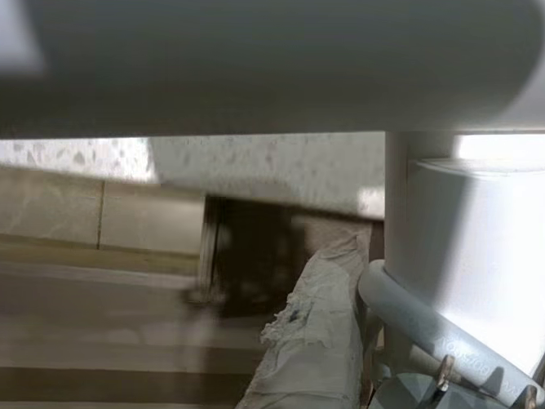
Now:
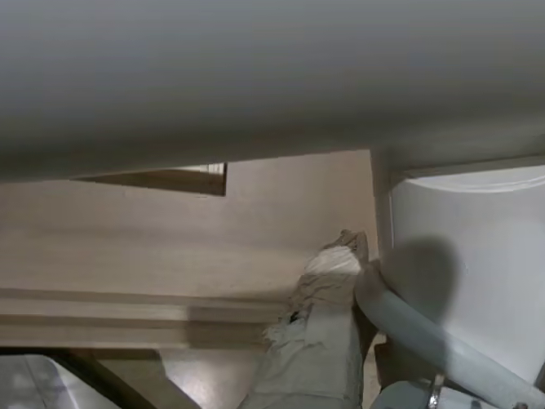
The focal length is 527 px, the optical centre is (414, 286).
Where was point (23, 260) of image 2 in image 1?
[34, 367]
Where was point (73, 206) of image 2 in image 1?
[79, 322]
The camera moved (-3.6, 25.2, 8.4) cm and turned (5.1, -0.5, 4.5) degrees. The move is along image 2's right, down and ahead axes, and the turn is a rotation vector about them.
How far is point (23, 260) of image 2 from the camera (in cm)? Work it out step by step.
Match in image 1: (34, 367)
Lens distortion: too large to triangulate
Depth by eye ≈ 63.8 cm
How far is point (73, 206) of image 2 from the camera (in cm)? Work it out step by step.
Match in image 1: (79, 322)
Lens distortion: small
Without the rotation = (79, 322) rotated by (-5.1, 0.5, -4.5) degrees = (87, 395)
Disparity in y = 395 - 206 = 189 px
Pixels from centre = 395 - 286 = 109 px
Depth = (focal length * move down - pixels from centre * move ahead) / disparity = (527 * 25.2 - 109 * 8.4) / 189 = (13280.4 - 915.6) / 189 = 12364.8 / 189 = 65.4 cm
